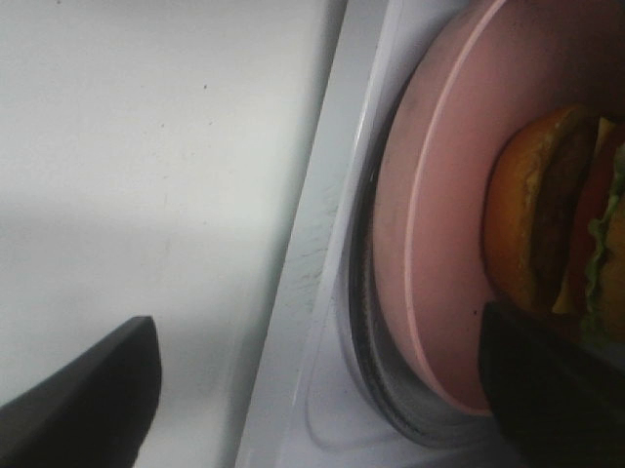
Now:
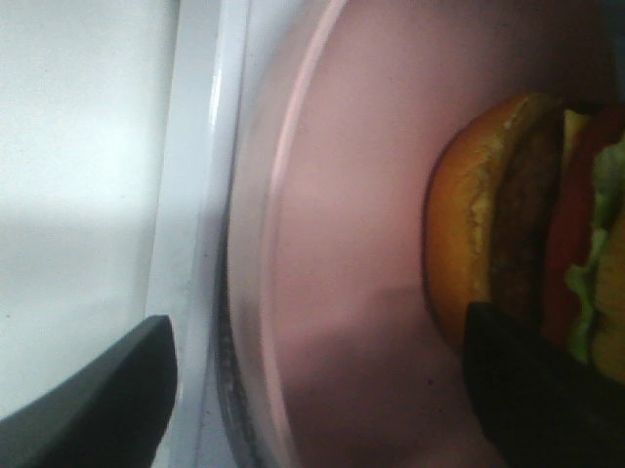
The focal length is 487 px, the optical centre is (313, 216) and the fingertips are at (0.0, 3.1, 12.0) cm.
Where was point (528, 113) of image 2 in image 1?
[573, 119]
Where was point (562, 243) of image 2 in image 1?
[588, 205]
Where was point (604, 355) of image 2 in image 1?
[607, 278]
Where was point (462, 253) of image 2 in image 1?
[516, 210]
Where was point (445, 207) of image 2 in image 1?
[507, 178]
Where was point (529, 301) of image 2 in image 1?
[560, 248]
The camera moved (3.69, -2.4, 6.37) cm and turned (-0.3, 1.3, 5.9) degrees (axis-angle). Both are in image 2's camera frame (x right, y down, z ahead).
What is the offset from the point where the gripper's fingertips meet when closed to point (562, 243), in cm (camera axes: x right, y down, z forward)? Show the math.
Match in image 1: (588, 205)
Lens distortion: small
With the camera's turn undone = (588, 205) rotated by (0.3, -1.3, -5.9) degrees = (571, 175)
Shift in y = 175 - 243 = -68 px
Pixels from centre = 175 - 216 = -41 px
Depth = (focal length · move down - pixels from centre · move ahead) / shift = (487 · (-2.4) - (-41) · 6.37) / (-68) = (-1168.8 - (-261.17)) / (-68) = -907.63 / (-68) = 13.3 cm
Right of the camera = (x - centre x) · depth / focal length = (562 - 313) · 13.3 / 487 = 6.8 cm
Down from the camera = (y - centre y) · depth / focal length = (243 - 216) · 13.3 / 487 = 0.7 cm
Offset = (right, down, depth) - fingertips = (6.8, 0.7, 13.3) - (0.0, 3.1, 12.0) = (6.8, -2.4, 1.3) cm
Is that point where the fingertips would close? no
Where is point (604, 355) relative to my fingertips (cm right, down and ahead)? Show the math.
Match in image 1: (607, 278)
Lens distortion: small
With the camera's turn undone = (607, 278) rotated by (0.3, -1.3, -5.9) degrees = (597, 245)
Shift in y = 245 - 355 = -110 px
Pixels from centre = 245 - 216 = 29 px
Depth = (focal length · move down - pixels from centre · move ahead) / shift = (487 · (-2.4) - 29 · 6.37) / (-110) = (-1168.8 - 184.73) / (-110) = -1353.53 / (-110) = 12.3 cm
Right of the camera = (x - centre x) · depth / focal length = (604 - 313) · 12.3 / 487 = 7.3 cm
Down from the camera = (y - centre y) · depth / focal length = (355 - 216) · 12.3 / 487 = 3.5 cm
Offset = (right, down, depth) - fingertips = (7.3, 3.5, 12.3) - (0.0, 3.1, 12.0) = (7.3, 0.4, 0.3) cm
Is that point where the fingertips would close? no
